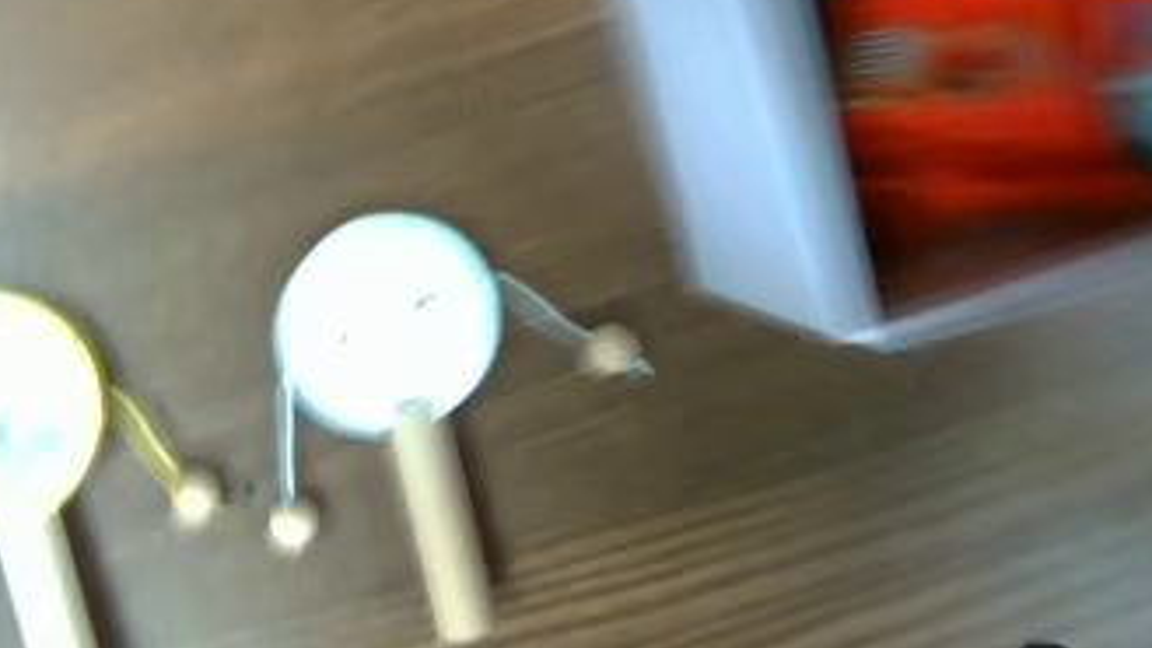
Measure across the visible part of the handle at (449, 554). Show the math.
True size: about 5.7 cm
Edges: (413, 408), (471, 639)
Apparent size = sqrt((471 - 413)^2 + (639 - 408)^2) = 238 px
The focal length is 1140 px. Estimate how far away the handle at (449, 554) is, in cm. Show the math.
Distance = focal length * true size / apparent size = 1140 * 5.7 / 238 = 27.3 cm
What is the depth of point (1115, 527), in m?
0.299
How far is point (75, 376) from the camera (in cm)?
26.5
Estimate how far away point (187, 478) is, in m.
0.274
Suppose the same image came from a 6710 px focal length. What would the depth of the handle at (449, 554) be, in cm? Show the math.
Distance = focal length * true size / apparent size = 6710 * 5.7 / 238 = 160.7 cm
